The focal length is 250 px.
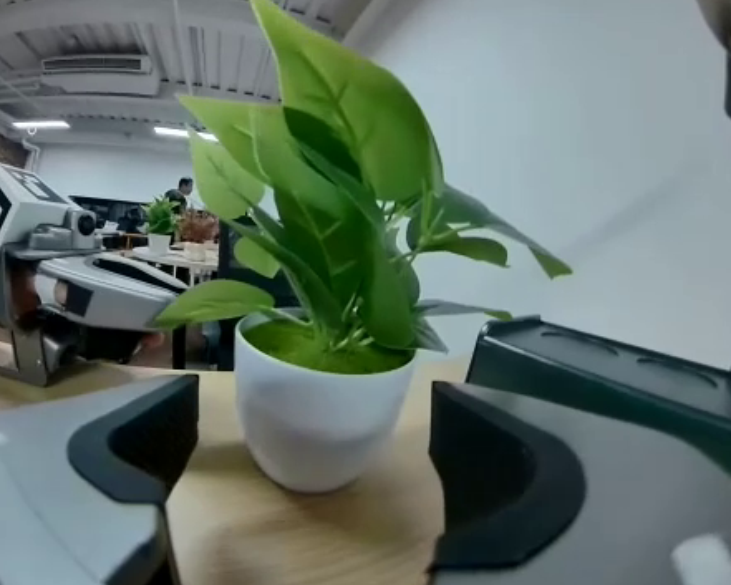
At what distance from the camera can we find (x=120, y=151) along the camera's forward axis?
2737 millimetres

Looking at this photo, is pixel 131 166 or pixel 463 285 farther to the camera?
pixel 131 166

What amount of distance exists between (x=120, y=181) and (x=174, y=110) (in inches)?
66.78

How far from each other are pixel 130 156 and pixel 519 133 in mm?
5546

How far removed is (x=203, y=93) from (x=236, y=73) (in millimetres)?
675

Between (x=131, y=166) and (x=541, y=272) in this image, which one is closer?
(x=541, y=272)

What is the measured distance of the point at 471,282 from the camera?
83.8 centimetres

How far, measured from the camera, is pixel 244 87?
98.90 inches

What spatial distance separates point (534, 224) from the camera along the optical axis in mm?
642

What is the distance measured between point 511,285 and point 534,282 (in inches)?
2.87

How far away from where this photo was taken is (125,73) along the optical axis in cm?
141.9

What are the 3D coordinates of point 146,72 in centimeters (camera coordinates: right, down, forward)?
(-244.7, -257.4, 153.1)

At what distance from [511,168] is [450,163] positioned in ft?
0.896

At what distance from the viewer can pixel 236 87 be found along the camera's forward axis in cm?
248.8

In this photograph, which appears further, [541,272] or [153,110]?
[153,110]

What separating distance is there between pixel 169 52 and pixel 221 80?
81.9cm

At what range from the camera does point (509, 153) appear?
68.0 cm

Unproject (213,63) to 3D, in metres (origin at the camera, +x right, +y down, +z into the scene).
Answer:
(-1.739, -2.794, 1.928)

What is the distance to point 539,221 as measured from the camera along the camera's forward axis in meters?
0.629

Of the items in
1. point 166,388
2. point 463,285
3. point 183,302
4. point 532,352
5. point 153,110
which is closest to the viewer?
point 166,388

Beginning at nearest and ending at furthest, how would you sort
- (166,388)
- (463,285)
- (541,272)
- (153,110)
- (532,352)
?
(166,388) < (532,352) < (541,272) < (463,285) < (153,110)

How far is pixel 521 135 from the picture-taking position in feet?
2.084

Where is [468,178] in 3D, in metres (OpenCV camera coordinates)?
(0.378, -0.393, 0.830)
